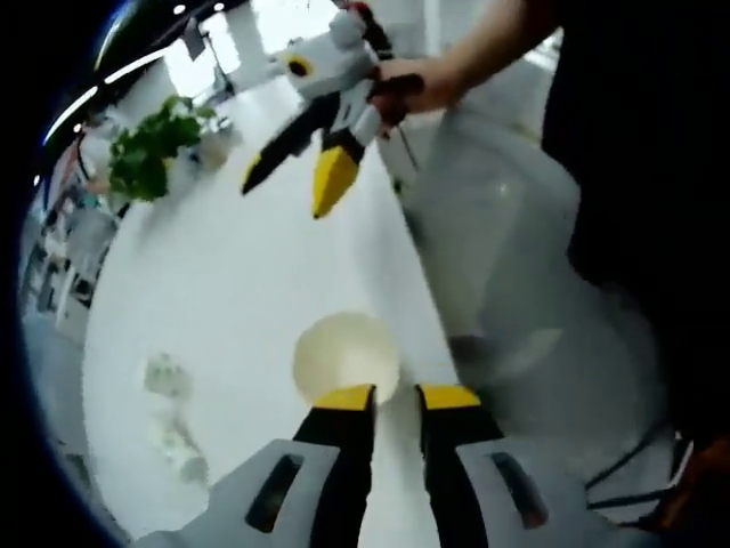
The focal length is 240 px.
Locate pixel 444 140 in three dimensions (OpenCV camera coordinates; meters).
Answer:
(0.066, -0.171, 0.259)

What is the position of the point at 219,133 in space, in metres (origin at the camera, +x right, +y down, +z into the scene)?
(-0.485, -0.418, 0.464)

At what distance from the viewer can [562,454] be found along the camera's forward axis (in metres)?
0.134

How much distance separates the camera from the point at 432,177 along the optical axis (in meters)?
0.294

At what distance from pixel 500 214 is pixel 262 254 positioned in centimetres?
32.0

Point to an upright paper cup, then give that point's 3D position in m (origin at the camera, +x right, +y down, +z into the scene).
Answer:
(346, 356), at (-0.029, 0.049, 0.151)

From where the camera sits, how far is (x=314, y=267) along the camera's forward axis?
303mm

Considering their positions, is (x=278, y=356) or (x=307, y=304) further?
(x=307, y=304)

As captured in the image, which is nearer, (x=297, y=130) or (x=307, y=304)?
(x=297, y=130)

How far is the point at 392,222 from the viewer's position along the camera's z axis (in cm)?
32.6

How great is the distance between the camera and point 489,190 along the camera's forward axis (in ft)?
0.772

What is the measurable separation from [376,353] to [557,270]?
17.5cm

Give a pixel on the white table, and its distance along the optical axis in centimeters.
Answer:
(228, 297), 29.4 centimeters

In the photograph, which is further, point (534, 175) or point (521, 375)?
point (521, 375)

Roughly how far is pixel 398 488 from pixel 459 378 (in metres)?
0.132

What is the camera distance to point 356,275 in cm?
29.2

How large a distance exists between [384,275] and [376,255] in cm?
3.2

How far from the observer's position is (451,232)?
0.285 metres

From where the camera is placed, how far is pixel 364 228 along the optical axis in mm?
325
